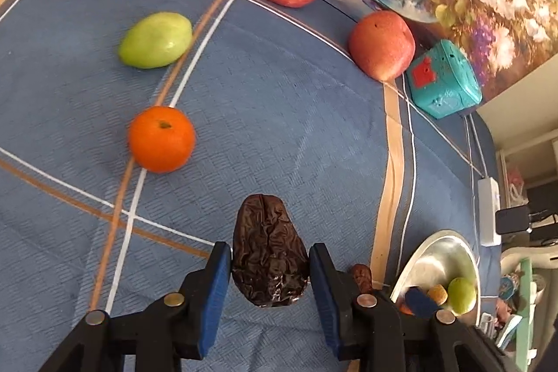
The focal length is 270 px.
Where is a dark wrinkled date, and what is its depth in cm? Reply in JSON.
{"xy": [269, 251], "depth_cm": 11.5}
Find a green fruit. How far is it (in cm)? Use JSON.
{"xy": [155, 39], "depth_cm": 14.8}
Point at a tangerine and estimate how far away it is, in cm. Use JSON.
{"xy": [161, 139], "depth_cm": 13.7}
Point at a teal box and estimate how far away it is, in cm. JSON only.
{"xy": [443, 85], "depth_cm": 26.8}
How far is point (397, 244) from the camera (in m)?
0.23
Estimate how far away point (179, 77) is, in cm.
17.9
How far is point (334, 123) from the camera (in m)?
0.23
